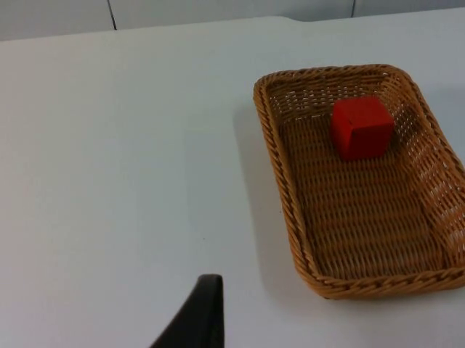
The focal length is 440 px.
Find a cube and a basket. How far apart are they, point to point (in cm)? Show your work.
Cube: at (360, 127), depth ≈ 47.3 cm
Basket: at (279, 166), depth ≈ 44.6 cm
Difference across the image ≈ 9.8 cm
Depth difference = 47.3 - 44.6 = 2.7 cm
Straight-line distance = √(difference across the image² + depth difference²) = √(9.8² + 2.7²) = 10.2 cm
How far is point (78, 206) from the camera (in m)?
0.50
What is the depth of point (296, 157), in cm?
51.9
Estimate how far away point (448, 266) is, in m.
0.43
